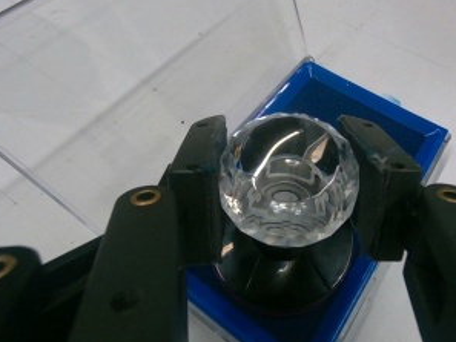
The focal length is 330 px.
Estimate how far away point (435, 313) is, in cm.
6.8
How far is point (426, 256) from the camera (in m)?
0.07
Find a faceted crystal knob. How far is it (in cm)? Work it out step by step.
Location: (289, 166)
Edge pixels: (289, 114), (289, 246)
Span in pixels = 246 − 114 = 132 px
Actual span ≈ 3.8 cm
Distance = focal length × actual span / span in pixels = 330 × 3.8 / 132 = 9.5 cm
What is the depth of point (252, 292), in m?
0.12
